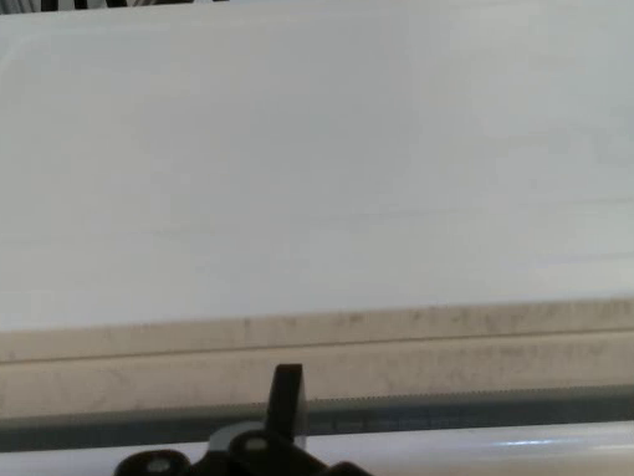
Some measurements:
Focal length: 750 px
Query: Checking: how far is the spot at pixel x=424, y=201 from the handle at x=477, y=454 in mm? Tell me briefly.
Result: Roughly 114 millimeters in a straight line.
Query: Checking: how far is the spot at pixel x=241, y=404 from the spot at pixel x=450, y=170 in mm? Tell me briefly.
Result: Roughly 136 millimeters in a straight line.
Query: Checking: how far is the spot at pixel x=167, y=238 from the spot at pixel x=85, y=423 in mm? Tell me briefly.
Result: Roughly 81 millimeters in a straight line.
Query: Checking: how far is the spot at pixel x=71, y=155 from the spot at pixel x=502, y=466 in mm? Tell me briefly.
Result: Roughly 243 millimeters in a straight line.
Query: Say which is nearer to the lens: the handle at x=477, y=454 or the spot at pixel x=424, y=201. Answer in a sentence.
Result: It's the handle at x=477, y=454.
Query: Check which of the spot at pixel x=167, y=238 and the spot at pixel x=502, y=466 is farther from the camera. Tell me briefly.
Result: the spot at pixel x=167, y=238
